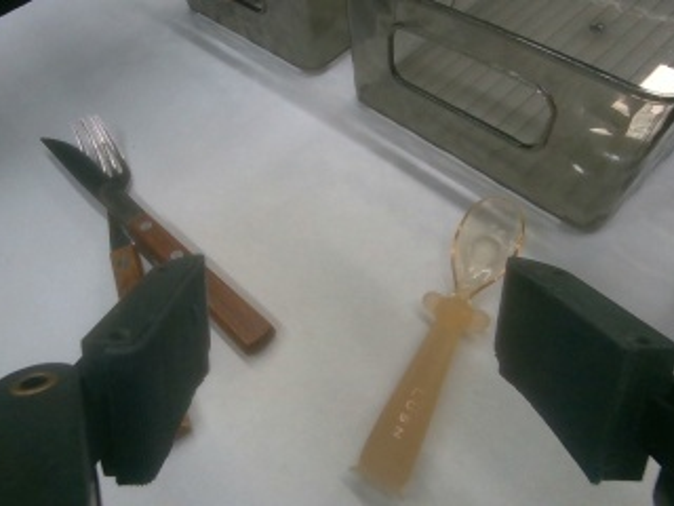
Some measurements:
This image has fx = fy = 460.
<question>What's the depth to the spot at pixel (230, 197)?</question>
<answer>Maybe 0.245 m.</answer>
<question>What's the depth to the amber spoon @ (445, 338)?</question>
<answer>Maybe 0.181 m.</answer>
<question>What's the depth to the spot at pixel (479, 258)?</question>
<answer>Maybe 0.209 m.</answer>
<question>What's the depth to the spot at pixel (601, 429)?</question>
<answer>Maybe 0.073 m.</answer>
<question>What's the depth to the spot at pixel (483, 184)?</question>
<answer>Maybe 0.230 m.</answer>
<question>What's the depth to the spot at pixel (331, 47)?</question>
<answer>Maybe 0.283 m.</answer>
